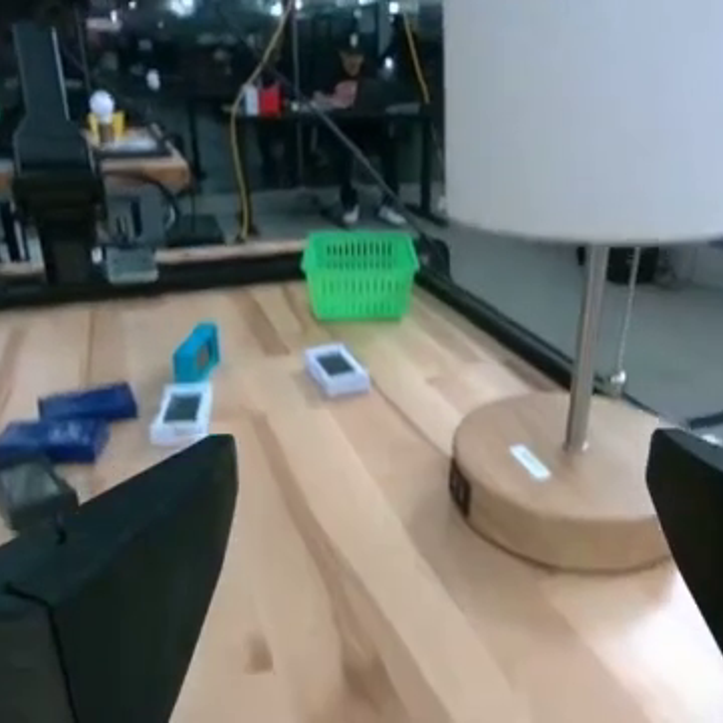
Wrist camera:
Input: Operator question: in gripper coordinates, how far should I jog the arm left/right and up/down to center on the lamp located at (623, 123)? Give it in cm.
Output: right: 7.3 and up: 5.3
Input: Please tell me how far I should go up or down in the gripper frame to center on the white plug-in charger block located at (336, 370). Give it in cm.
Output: down: 13.4
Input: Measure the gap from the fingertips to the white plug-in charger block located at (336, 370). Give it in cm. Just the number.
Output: 41.4
